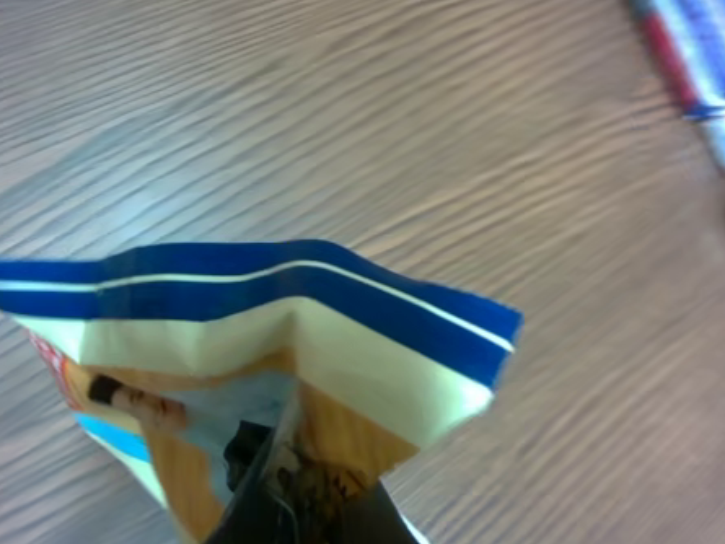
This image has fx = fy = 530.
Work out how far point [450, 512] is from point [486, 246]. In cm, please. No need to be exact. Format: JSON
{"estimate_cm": 17}
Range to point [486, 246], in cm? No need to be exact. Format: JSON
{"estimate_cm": 35}
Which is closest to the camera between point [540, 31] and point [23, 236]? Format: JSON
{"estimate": "point [23, 236]"}
